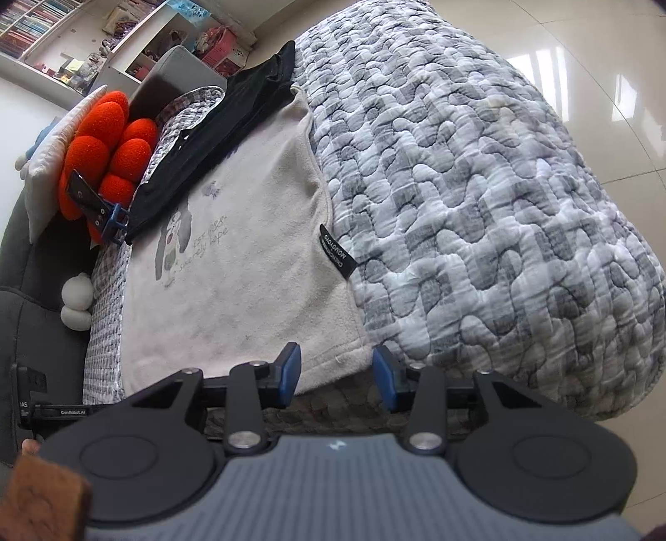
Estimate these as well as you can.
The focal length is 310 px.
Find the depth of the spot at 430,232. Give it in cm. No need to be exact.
16 cm.

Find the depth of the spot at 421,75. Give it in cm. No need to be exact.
20 cm.

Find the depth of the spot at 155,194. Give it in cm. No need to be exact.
43 cm.

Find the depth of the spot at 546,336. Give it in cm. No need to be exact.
12 cm.

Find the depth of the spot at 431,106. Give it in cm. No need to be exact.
19 cm.

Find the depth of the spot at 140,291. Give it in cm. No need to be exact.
38 cm.

